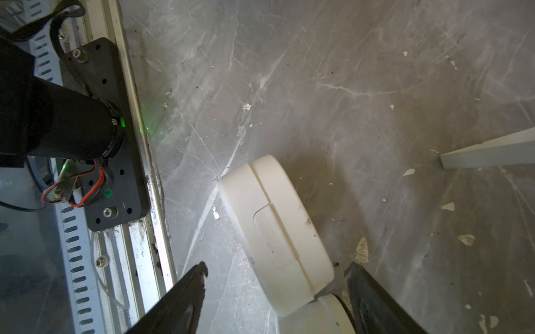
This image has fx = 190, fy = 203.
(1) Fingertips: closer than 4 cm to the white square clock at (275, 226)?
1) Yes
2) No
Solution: 1
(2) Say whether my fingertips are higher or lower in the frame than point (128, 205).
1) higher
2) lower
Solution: 2
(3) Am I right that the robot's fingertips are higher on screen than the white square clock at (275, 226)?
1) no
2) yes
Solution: 1
